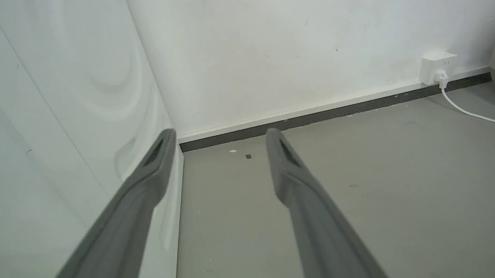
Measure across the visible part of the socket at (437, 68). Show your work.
Physical size ≈ 10.3 cm
Edge pixels: (421, 66), (454, 71)
Apparent size = √((454 - 421)² + (71 - 66)²) = 33 px
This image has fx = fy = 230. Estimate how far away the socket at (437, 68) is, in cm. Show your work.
Distance = focal length × physical size / apparent size = 230 × 10.3 / 33 = 71.8 cm
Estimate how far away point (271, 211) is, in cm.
57.1
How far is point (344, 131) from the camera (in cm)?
75.3
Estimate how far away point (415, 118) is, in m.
0.732
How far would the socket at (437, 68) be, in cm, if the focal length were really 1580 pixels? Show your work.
Distance = focal length × physical size / apparent size = 1580 × 10.3 / 33 = 493.2 cm
